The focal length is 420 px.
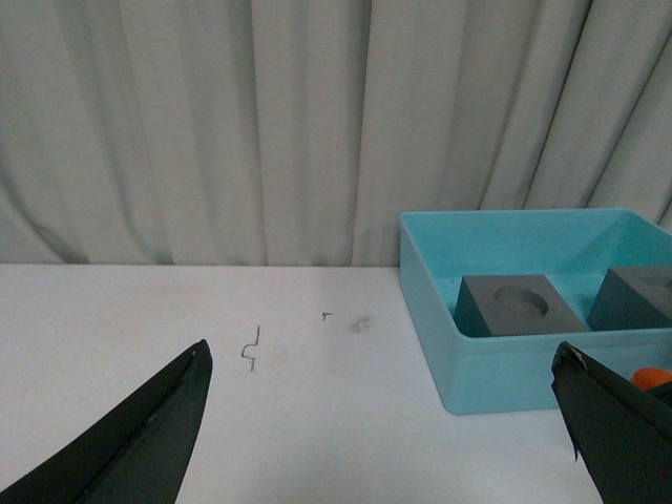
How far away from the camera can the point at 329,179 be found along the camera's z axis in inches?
20.73

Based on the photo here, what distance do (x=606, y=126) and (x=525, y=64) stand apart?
0.427 ft

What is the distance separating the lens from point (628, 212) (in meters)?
0.546

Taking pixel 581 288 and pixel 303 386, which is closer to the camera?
pixel 303 386

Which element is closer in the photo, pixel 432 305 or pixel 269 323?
pixel 432 305

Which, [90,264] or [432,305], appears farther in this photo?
[90,264]

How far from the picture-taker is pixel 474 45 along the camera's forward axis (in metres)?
0.452

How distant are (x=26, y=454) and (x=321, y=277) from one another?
0.362m

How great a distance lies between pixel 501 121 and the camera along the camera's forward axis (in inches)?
19.66

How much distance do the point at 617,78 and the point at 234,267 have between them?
0.524 metres

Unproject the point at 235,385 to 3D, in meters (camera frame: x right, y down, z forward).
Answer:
(-0.101, 0.128, 0.421)

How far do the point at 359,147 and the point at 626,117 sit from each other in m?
0.317

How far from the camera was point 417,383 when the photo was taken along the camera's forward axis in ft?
1.396

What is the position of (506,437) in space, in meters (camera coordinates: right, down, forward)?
(0.153, 0.161, 0.374)

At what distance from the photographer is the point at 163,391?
0.262 feet

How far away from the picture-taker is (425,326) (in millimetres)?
438

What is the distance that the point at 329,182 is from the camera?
0.530 metres
